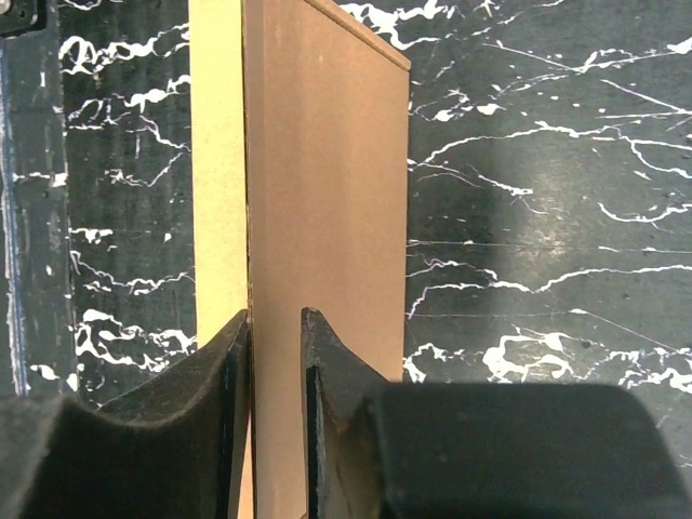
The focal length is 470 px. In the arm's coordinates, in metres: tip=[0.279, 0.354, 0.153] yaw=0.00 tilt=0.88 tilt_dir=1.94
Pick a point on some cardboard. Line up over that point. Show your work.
Cardboard: at (327, 75)
Spot straight below the gripper: (275, 319)
Offset right in the picture ≈ 0.006 m
Offset up in the picture ≈ 0.085 m
Picture right, in the arm's axes = (cos(yaw), sin(yaw)) = (cos(0.00), sin(0.00)) = (1.000, 0.000)
Picture up, in the arm's axes = (-sin(yaw), cos(yaw)) = (0.000, 1.000)
Move = offset right · picture right + offset up · picture up = 0.006 · (1.000, 0.000) + 0.085 · (0.000, 1.000) = (0.006, 0.085) m
New position = tip + move = (0.279, 0.354) + (0.006, 0.085) = (0.285, 0.439) m
Length of the move = √(0.006² + 0.085²) = 0.085 m
Lined up already (within 0.02 m)? 0.085 ≥ 0.02, so no
